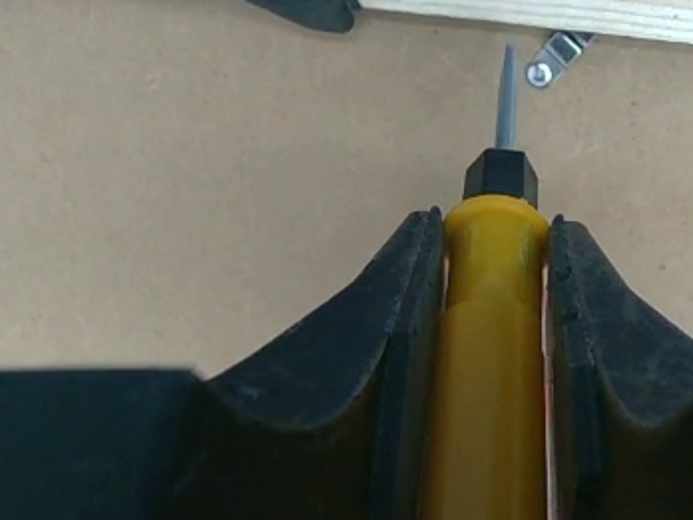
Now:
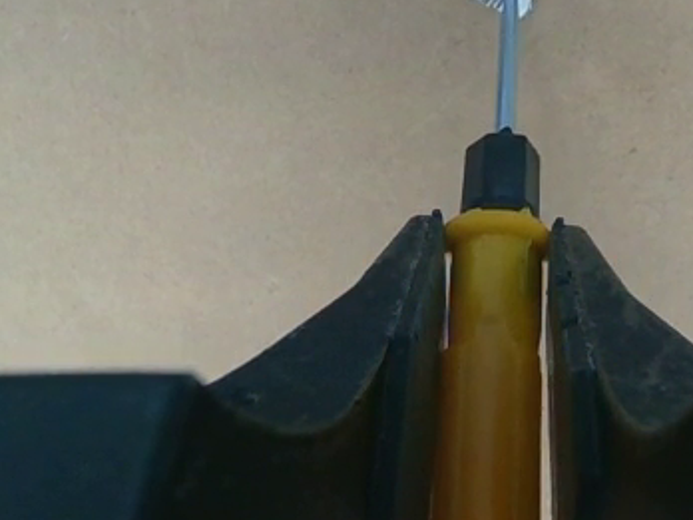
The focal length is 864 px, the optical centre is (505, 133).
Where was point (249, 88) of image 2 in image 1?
[317, 160]
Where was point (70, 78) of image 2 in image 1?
[142, 126]
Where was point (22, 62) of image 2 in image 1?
[99, 104]
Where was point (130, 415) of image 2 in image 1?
on the gripper
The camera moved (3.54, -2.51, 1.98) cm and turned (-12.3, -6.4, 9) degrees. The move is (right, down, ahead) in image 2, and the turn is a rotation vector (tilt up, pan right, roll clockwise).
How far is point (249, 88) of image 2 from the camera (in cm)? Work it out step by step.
Match in image 1: (317, 160)
Lens distortion: small
Corrected for the turn = (317, 160) rotated by (12.3, 6.4, -9) degrees = (406, -4)
Shift in x = 406 - 249 = 157 px
Pixels from centre = 406 - 505 = -99 px
Depth = (focal length * move right - pixels from centre * move ahead) / shift = (864 * 3.54 - (-99) * 1.98) / 157 = (3058.56 - (-196.02)) / 157 = 3254.58 / 157 = 20.7 cm
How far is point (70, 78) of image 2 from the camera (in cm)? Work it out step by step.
Match in image 1: (142, 126)
Lens distortion: small
Corrected for the turn = (142, 126) rotated by (12.3, 6.4, -9) degrees = (234, -9)
Shift in x = 234 - 70 = 164 px
Pixels from centre = 234 - 505 = -271 px
Depth = (focal length * move right - pixels from centre * move ahead) / shift = (864 * 3.54 - (-271) * 1.98) / 164 = (3058.56 - (-536.58)) / 164 = 3595.14 / 164 = 21.9 cm
